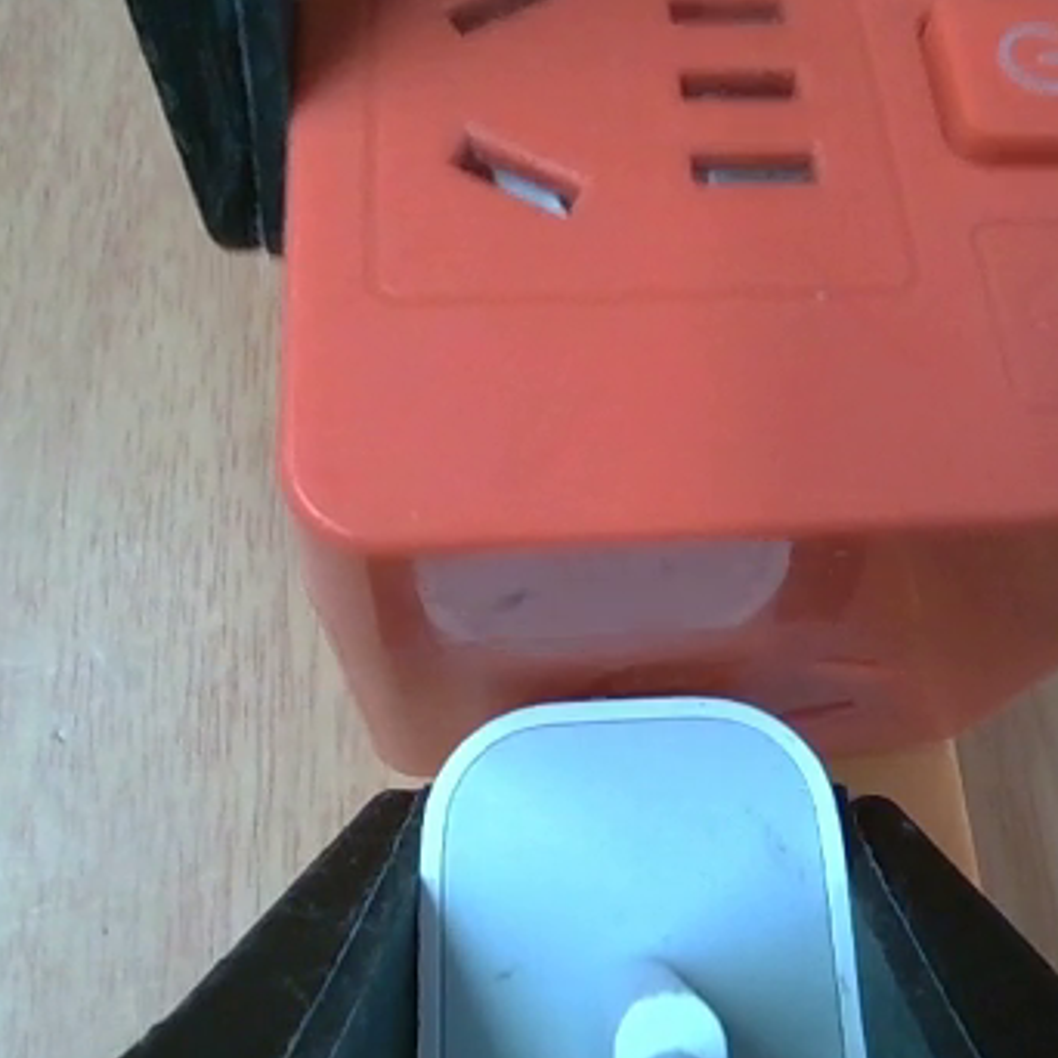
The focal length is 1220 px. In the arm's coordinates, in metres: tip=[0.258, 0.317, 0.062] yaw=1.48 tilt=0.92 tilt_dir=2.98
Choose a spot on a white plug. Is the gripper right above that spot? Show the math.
White plug: at (635, 923)
Where the gripper would land: (633, 864)
Gap right in the image ≈ -0.001 m
Gap up in the image ≈ -0.006 m
Image right, in the arm's axes = (cos(yaw), sin(yaw)) = (cos(1.48), sin(1.48)) = (0.091, 0.996)
Image up, in the arm's axes = (-sin(yaw), cos(yaw)) = (-0.996, 0.091)
Move = gap right × image right + gap up × image up = -0.001 × (0.091, 0.996) + (-0.006) × (-0.996, 0.091) = (0.006, -0.002) m
Target = tip + move = (0.258, 0.317) + (0.006, -0.002) = (0.264, 0.315) m
Length of the move = √(0.006² + (-0.002)²) = 0.006 m
Lined up (within 0.02 m)? 0.006 < 0.02, so yes
